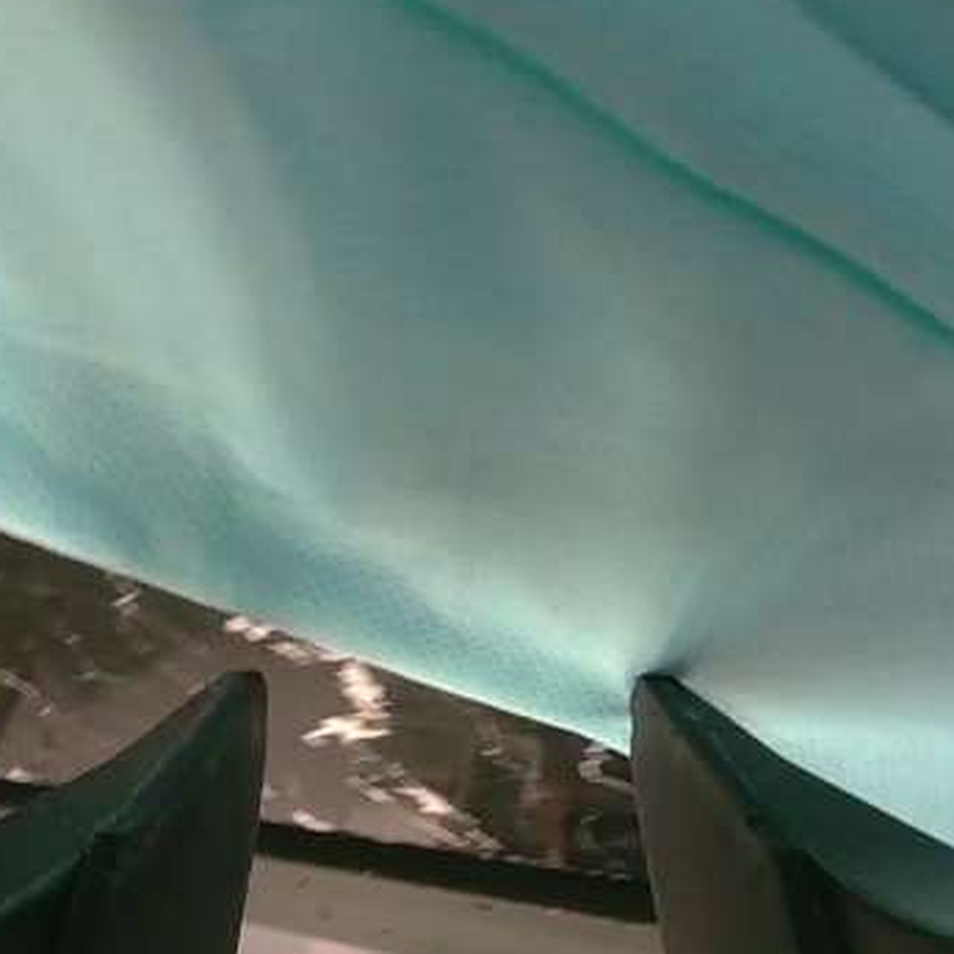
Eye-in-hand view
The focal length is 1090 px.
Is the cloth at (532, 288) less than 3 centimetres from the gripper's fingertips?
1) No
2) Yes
1)
